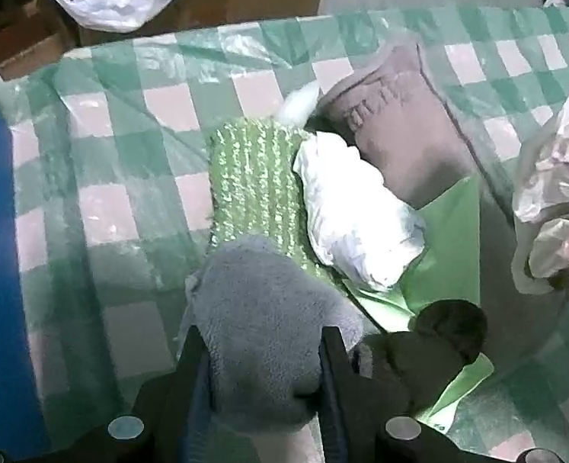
how far away is the point @ (254, 176) from the camera in this shot
Roughly is fine.
26 cm
Is the point at (154, 398) located more distant from the camera compared to the point at (385, 322)? Yes or no?
no
Which is the far one, the checked tablecloth @ (126, 252) or the grey fleece cloth @ (263, 315)?
the checked tablecloth
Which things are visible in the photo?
The photo shows a green and white checked tablecloth, several bunched or folded pieces of material in grey, white, green and dark colours, and part of a dark gripper.
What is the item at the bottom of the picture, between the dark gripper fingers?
It is a bunched-up piece of grey fabric.
Which object, the point at (516, 140) or the point @ (445, 230), has more distance to the camera?
the point at (516, 140)
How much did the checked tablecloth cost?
The price of the tablecloth cannot be determined from the photo.
